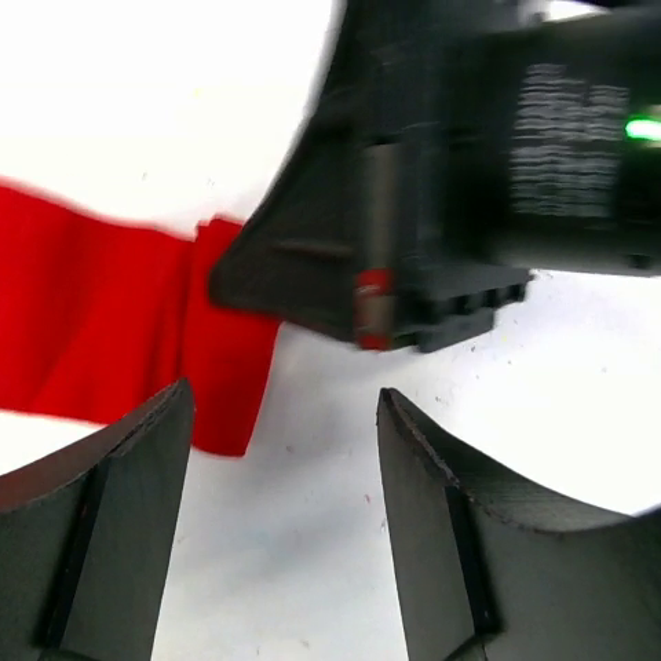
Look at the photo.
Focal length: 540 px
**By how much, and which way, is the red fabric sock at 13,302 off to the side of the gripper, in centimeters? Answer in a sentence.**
Compared with the fingertips, the red fabric sock at 13,302 sits off to the side by 10.1 centimeters left.

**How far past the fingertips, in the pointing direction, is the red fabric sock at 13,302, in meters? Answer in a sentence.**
In the gripper's forward direction, the gap from the tips to the red fabric sock at 13,302 measures 0.049 meters.

